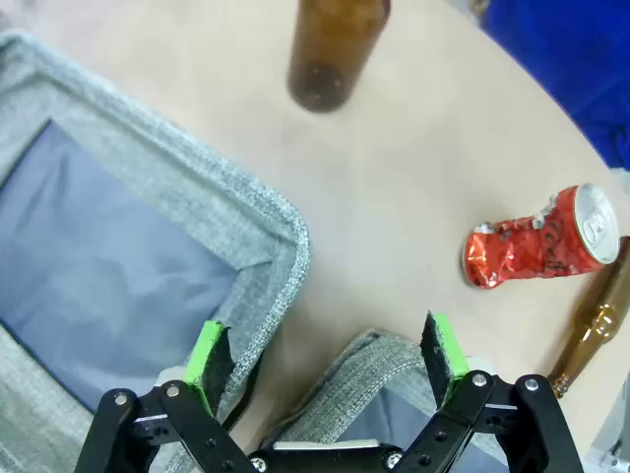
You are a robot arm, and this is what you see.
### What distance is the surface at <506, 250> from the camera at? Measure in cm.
~24.2 cm

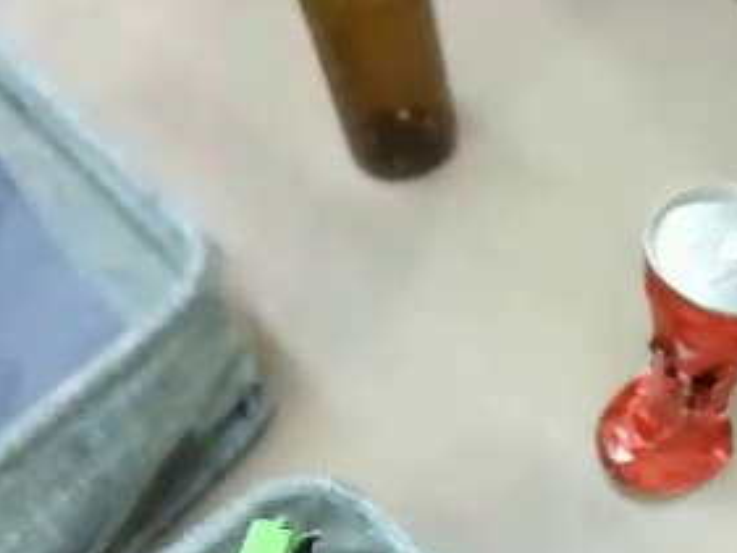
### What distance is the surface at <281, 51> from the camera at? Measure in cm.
~51.0 cm

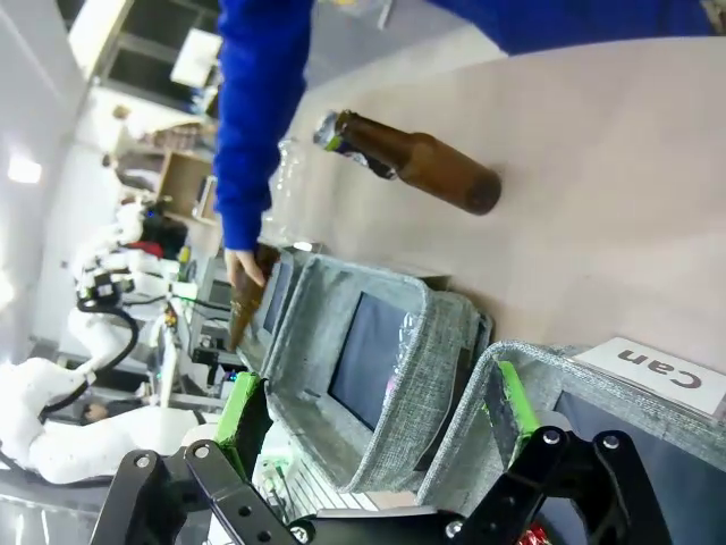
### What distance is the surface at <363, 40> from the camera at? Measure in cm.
~291.7 cm

